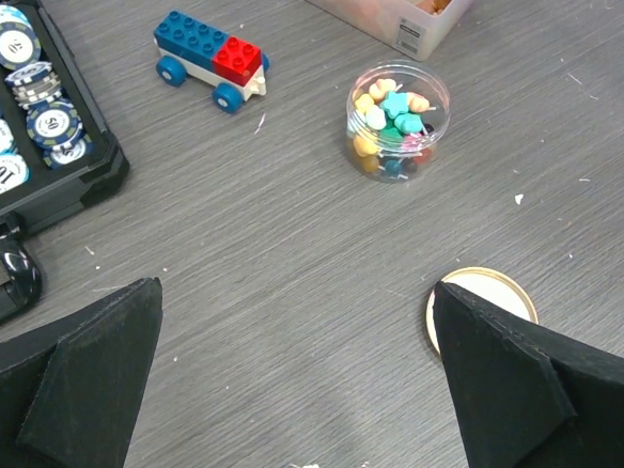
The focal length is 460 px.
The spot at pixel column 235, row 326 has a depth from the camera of 14.2 inches.
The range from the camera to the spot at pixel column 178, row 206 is 15.6 inches.
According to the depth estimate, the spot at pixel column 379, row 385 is 13.6 inches from the camera.
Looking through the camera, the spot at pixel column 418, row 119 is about 15.5 inches away.
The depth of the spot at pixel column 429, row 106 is 15.8 inches.
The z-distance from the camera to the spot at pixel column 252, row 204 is 15.7 inches.
